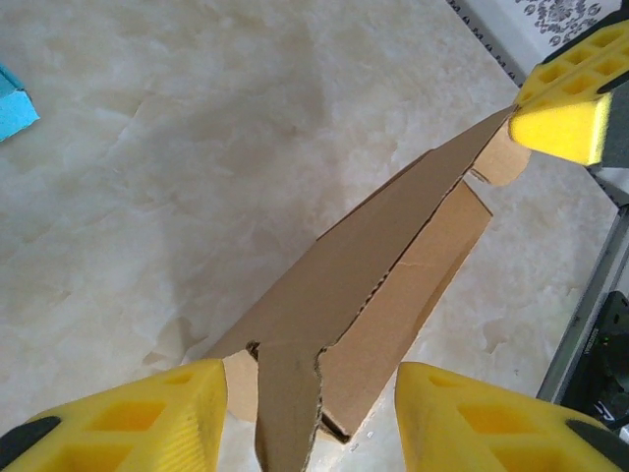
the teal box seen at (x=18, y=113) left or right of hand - Left.
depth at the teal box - 26 centimeters.
